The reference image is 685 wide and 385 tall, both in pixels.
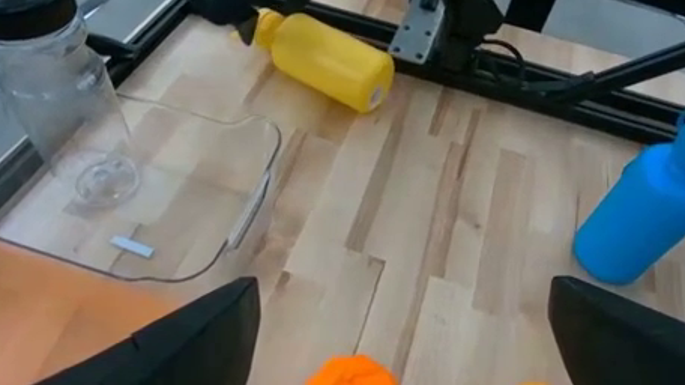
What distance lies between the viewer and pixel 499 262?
473 millimetres

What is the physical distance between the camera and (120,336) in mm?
400

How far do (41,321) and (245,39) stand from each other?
350mm

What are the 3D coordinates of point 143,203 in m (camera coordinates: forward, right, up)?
(0.483, -0.194, -0.011)

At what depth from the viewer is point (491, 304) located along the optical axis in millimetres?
444

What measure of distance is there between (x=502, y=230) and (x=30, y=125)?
43.4 centimetres

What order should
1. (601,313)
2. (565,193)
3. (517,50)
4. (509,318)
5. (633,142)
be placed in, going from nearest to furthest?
(601,313), (509,318), (565,193), (633,142), (517,50)

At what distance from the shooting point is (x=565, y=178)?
54.9 centimetres

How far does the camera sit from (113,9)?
2101 mm

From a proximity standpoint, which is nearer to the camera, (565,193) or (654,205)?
(654,205)

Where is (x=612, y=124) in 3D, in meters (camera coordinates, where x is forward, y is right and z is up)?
(0.595, 0.338, 0.085)

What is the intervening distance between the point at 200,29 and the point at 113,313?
41.0 centimetres

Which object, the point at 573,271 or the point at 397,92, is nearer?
the point at 573,271

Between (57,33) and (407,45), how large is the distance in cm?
41.7

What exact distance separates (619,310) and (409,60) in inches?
22.63

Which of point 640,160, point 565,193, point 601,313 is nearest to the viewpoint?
point 601,313

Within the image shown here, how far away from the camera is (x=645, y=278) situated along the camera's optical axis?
1.553ft

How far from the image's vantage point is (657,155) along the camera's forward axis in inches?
15.17

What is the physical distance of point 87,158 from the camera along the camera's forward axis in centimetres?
42.9

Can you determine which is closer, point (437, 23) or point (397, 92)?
point (397, 92)

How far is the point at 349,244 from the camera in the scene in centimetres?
47.3

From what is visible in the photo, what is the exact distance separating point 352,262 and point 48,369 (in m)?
0.261

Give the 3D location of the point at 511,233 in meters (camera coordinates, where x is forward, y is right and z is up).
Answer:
(0.495, 0.175, -0.043)
